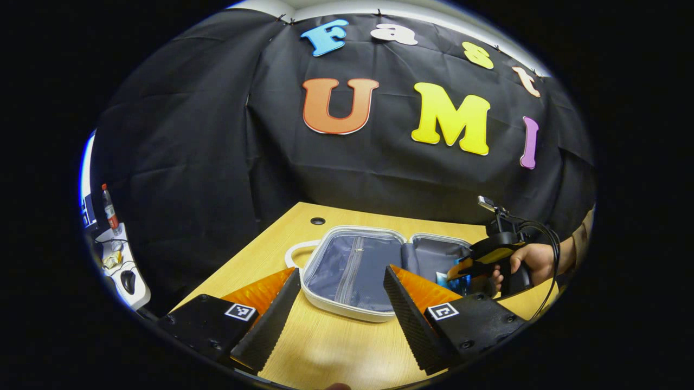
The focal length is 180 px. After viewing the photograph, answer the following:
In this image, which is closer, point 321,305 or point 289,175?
point 321,305

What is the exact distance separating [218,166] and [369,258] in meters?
0.657

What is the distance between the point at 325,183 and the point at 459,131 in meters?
0.608

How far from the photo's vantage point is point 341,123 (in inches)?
24.71

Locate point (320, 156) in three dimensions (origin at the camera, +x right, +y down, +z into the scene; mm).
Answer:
(-121, -193, 686)

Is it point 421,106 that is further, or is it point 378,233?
point 421,106

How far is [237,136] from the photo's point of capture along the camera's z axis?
0.583 metres

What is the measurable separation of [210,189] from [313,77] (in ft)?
2.223

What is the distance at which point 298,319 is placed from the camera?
0.228 meters

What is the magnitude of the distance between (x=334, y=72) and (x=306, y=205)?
679 mm

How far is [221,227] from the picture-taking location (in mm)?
601

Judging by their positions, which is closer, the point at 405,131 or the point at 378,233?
the point at 378,233

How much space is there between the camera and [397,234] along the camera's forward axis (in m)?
0.455

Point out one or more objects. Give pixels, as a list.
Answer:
- counter (335, 346)

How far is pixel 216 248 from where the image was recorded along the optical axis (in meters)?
0.583

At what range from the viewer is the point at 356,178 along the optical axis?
0.697 meters

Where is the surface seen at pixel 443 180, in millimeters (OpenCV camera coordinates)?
(375, -85, 630)

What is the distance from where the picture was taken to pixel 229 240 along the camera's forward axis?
2.130 feet
